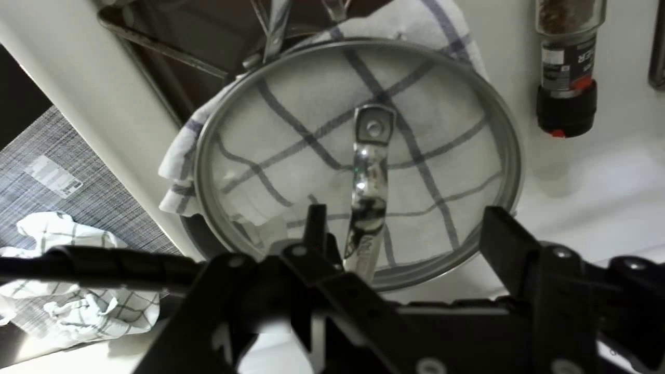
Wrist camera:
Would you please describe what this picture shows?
A dark gripper is held over a round, see-through lid with a shiny handle, with checked cloths around it and a grinder-like container on the pale surface to the right.
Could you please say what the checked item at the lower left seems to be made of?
It seems to be made of fabric.
What is the depth value of the spot at 332,150? In millimeters, please. Answer in JSON.
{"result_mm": 183}
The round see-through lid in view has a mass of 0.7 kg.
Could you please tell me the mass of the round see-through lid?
The mass of the round see-through lid is 0.7 kg.
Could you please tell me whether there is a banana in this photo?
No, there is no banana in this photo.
I need to know which is nearer the camera, the spot at 370,181 or pixel 553,321. Answer in JSON.
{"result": "pixel 553,321"}
